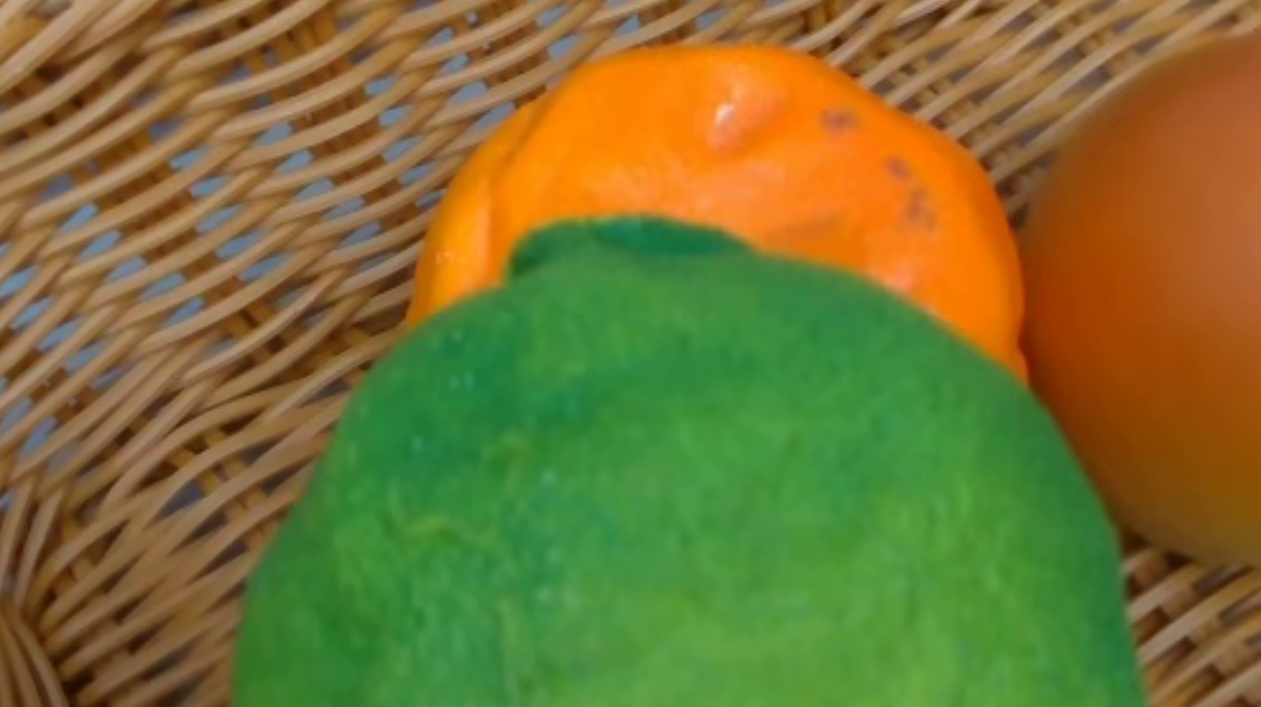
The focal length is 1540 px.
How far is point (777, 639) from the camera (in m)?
0.079
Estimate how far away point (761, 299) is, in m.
0.092
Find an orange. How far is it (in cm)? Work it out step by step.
Pixel: (756, 159)
Edge pixels: (462, 172), (1006, 224)
Apparent size = √((1006 − 462)² + (224 − 172)²) = 546 px
Actual size ≈ 6.7 cm
Depth = focal length × actual size / apparent size = 1540 × 6.7 / 546 = 18.9 cm
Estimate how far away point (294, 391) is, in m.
0.220
